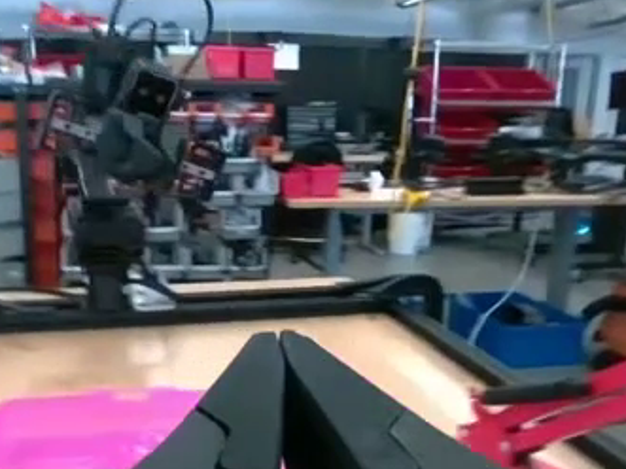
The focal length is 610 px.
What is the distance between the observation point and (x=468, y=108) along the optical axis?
4.326 metres

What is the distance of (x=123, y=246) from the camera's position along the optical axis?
2.356ft

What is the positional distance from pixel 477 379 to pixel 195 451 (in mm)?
612

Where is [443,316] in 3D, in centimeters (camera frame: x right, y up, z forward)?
(16.5, -10.8, 82.9)

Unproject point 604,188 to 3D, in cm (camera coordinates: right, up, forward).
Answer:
(139.1, 22.2, 321.8)

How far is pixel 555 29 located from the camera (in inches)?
202.43

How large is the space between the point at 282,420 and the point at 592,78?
18.779 feet

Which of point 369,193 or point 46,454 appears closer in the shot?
point 46,454

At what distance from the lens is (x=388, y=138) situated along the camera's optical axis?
14.369ft

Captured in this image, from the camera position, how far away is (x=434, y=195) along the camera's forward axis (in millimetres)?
2651

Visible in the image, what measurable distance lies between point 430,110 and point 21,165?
2812 millimetres

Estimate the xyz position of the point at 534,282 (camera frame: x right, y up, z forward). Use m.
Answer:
(1.245, -0.280, 3.731)

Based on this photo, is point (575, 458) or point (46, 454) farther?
point (575, 458)

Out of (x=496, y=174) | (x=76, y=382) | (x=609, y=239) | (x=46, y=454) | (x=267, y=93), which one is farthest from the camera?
(x=609, y=239)

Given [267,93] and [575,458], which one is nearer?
[575,458]

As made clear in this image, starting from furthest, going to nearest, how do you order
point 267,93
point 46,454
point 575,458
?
point 267,93 > point 575,458 > point 46,454

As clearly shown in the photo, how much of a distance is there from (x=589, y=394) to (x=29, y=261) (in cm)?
246.6

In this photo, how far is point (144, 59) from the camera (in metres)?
0.583

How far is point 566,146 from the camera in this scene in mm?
3582

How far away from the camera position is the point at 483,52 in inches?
200.85

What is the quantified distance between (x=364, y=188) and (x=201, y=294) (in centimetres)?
189.1

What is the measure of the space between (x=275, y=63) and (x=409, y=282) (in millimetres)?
1693

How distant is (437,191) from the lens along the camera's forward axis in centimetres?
270.7
